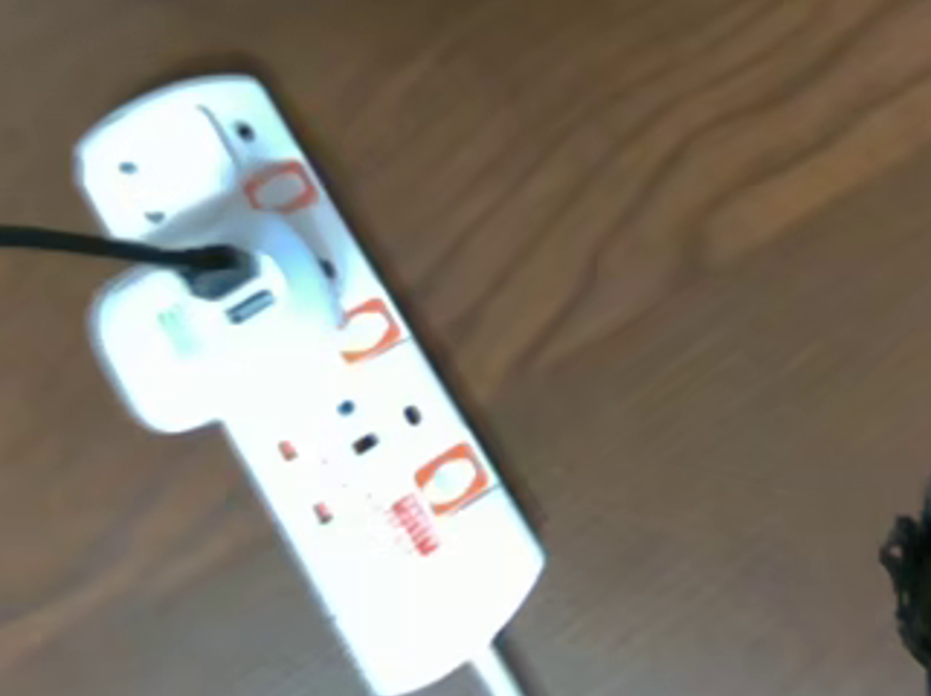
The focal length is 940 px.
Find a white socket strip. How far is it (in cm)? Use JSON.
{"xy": [305, 372], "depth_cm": 30.4}
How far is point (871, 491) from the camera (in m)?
0.317
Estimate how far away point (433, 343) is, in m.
0.330
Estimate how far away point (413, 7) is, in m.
0.352
